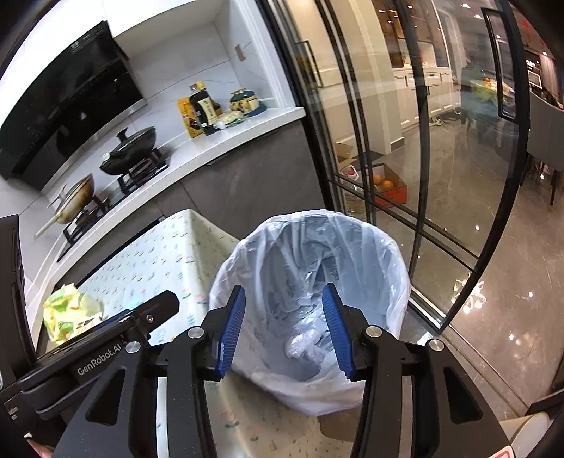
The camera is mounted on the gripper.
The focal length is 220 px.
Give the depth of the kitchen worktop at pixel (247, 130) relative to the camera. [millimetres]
693 mm

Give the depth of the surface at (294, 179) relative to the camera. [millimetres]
894 mm

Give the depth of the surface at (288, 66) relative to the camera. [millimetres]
643 mm

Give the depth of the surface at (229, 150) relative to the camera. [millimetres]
702 mm

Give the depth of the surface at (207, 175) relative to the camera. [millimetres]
722 mm

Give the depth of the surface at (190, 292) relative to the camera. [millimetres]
299 mm

